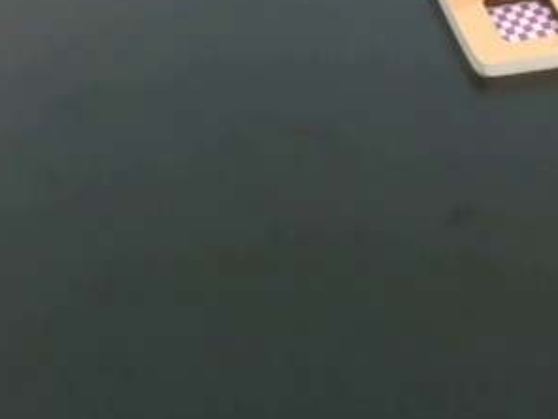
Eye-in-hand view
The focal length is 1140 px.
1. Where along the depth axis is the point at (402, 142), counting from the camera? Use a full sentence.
Relative to the camera, the point at (402, 142) sits at a depth of 16.2 in.
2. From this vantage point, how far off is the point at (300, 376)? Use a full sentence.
The z-distance from the camera to the point at (300, 376) is 12.7 in.
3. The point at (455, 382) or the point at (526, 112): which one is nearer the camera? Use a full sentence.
Weighing the point at (455, 382) against the point at (526, 112) for camera distance, the nearer is the point at (455, 382).
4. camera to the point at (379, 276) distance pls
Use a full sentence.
Measured from the camera, the point at (379, 276) is 14.0 in away.
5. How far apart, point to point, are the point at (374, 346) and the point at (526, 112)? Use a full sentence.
From the point at (374, 346) to the point at (526, 112) it is 5.2 in.
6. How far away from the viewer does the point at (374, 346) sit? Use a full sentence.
The point at (374, 346) has a depth from the camera of 13.1 in.
